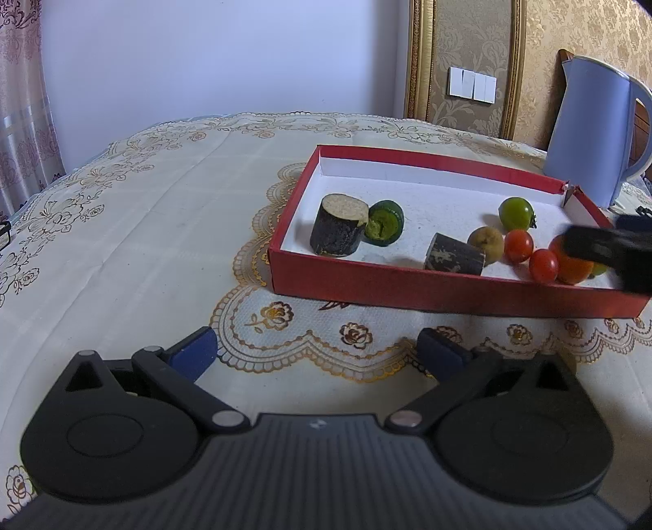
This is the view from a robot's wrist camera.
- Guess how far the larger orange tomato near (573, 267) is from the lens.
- 17.2 cm.
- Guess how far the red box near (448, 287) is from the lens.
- 15.2 cm.
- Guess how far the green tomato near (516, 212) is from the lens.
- 22.3 cm.
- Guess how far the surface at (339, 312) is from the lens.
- 17.2 cm.
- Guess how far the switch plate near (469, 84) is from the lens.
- 71.6 cm.
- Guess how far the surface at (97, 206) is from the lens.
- 28.2 cm.
